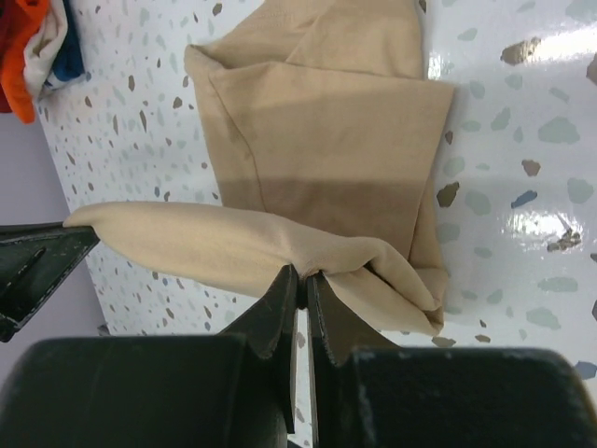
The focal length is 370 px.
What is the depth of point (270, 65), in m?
0.29
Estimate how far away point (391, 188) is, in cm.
26.4
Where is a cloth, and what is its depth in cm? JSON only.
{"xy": [230, 249], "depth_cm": 17.4}
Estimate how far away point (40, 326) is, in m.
0.71
